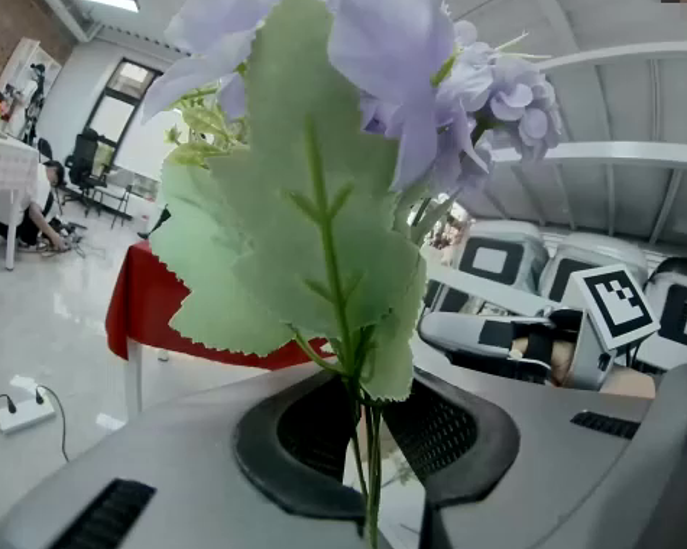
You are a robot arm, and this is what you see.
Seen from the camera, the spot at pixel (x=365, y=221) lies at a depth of 0.064 meters.
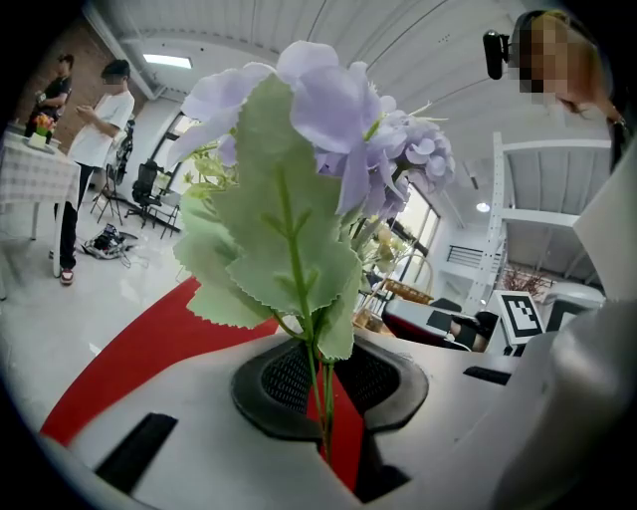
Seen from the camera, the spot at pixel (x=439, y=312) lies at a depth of 0.126 meters.
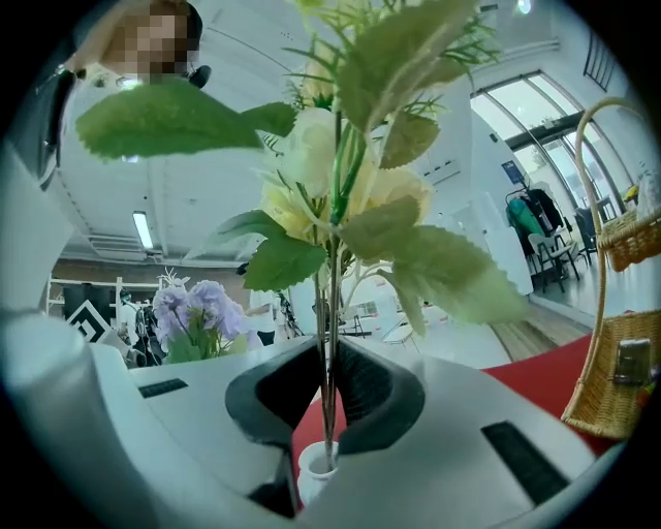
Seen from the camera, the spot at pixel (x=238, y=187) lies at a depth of 2.111 meters.
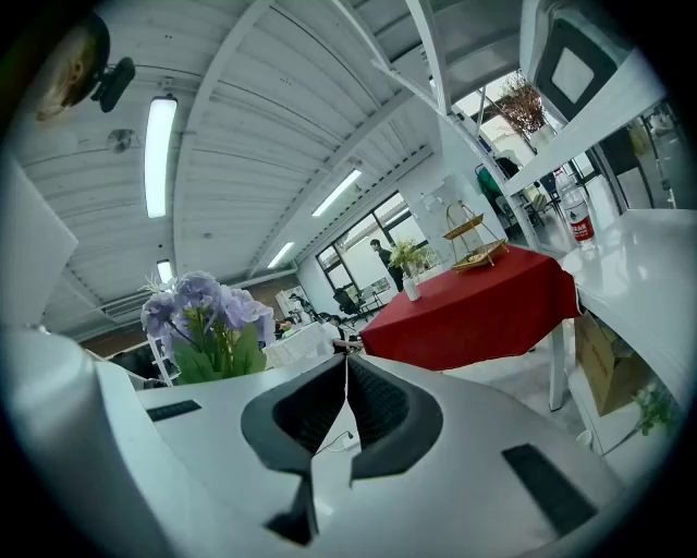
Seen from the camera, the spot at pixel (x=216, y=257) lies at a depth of 3.042 meters.
